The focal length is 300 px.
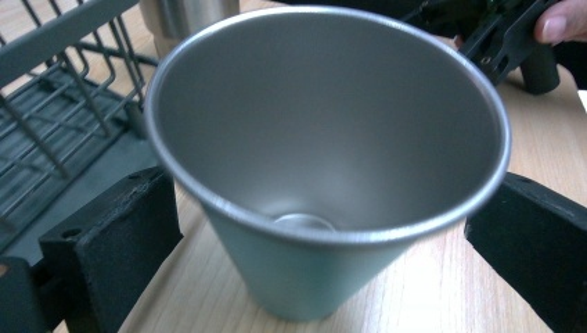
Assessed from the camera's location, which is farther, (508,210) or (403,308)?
(403,308)

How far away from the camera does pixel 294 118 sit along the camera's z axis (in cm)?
12.7

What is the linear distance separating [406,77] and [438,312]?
11.6cm

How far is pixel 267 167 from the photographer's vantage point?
5.46 inches

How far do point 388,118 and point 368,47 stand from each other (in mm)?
27

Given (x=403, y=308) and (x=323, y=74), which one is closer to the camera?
(x=323, y=74)

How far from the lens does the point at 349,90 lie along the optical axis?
0.118m

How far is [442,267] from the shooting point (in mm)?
162

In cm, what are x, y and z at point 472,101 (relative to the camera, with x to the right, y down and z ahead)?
(5.2, -1.9, 8.7)

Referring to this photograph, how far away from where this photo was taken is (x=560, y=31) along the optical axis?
7.45 inches

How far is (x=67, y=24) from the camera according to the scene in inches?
4.39

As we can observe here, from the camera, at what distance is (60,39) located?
11.0cm

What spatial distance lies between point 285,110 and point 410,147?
0.166ft

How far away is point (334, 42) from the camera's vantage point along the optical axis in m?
0.108

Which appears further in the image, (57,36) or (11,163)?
(11,163)

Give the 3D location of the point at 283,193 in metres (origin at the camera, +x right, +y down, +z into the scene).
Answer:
(-0.005, 0.013, 0.152)

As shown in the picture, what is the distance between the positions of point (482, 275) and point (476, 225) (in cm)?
10.1

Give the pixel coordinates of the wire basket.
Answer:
(61, 117)
